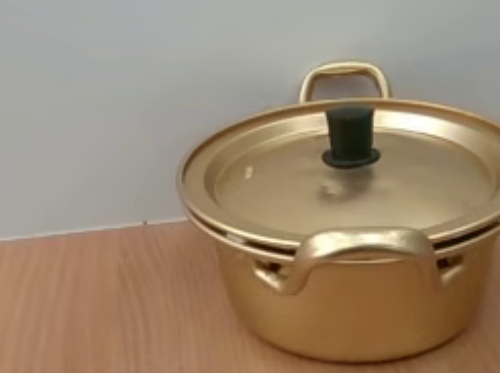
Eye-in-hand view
Relative to where the pot at (x=360, y=265) is in the frame, is the lid up or down? Up.
Does the pot at (x=360, y=265) have a width larger than 10 centimeters? (yes/no) Yes.
Would moving the pot at (x=360, y=265) left or right bring it to the horizontal centre of the image? Left.
